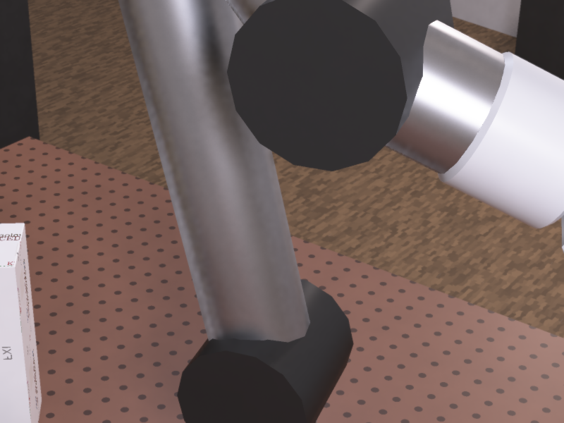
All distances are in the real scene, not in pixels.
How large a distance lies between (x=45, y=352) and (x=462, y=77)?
0.604 meters

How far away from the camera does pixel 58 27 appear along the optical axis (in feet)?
11.915

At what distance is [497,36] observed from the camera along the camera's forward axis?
11.931ft

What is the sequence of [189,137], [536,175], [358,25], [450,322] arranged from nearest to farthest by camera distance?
1. [358,25]
2. [536,175]
3. [189,137]
4. [450,322]

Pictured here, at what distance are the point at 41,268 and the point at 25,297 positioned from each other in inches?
10.81

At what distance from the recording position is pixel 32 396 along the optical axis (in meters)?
0.937

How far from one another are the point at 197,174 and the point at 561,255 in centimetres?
189.8

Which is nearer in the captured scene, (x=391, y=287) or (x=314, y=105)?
(x=314, y=105)

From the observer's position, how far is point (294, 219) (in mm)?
2590

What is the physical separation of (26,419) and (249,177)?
0.340 meters

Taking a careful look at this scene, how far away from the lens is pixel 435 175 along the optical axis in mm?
2793

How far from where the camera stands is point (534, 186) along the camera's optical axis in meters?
0.571

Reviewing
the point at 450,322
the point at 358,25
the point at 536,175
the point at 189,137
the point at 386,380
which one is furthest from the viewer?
the point at 450,322

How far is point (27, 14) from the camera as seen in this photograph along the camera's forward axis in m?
2.610

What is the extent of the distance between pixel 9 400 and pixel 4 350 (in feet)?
0.153

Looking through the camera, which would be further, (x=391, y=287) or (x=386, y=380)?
(x=391, y=287)

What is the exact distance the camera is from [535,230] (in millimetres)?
2565

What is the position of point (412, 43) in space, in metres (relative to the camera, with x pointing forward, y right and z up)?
(0.544, 0.060, 0.077)

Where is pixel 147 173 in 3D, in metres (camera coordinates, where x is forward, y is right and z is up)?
(2.775, -0.313, 0.090)

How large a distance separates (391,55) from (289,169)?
2.278 m

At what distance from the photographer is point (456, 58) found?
0.564 metres

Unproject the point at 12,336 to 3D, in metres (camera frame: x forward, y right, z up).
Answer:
(0.883, -0.200, -0.093)
